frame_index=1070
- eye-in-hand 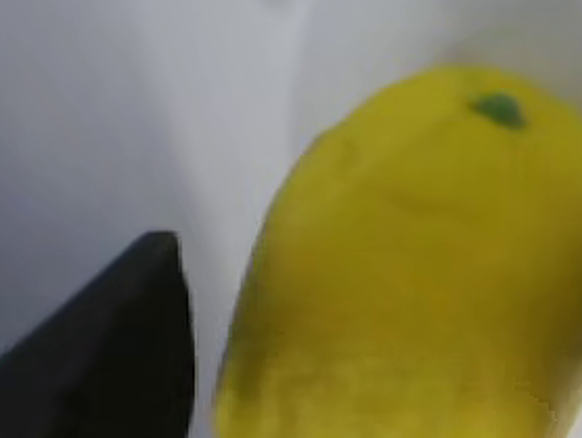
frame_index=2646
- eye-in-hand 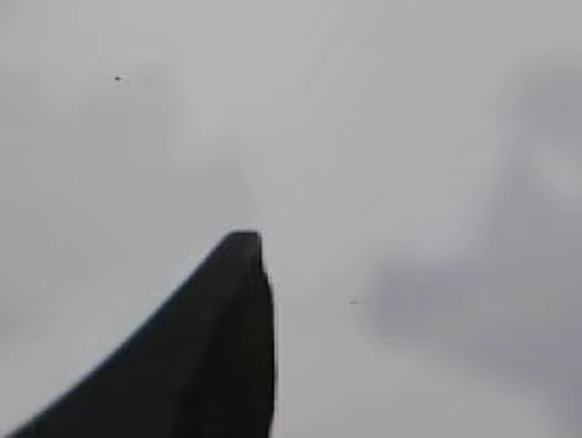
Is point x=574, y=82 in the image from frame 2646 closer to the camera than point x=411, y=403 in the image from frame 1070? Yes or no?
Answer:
No.
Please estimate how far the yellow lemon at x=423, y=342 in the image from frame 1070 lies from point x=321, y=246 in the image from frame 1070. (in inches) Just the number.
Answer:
0.7
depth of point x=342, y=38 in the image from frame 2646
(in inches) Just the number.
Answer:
16.2
